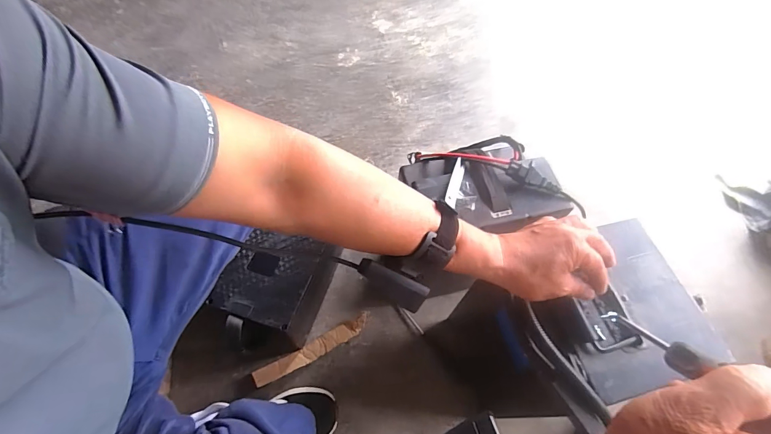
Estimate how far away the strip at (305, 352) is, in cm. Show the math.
Opposite edges: (253, 383), (366, 321)
Actual size ≈ 24.9 cm
Apparent size = √((366 − 253)² + (383 − 321)²) = 129 px
Focal length ≈ 360 px
Depth = focal length × actual size / apparent size = 360 × 24.9 / 129 = 69.5 cm
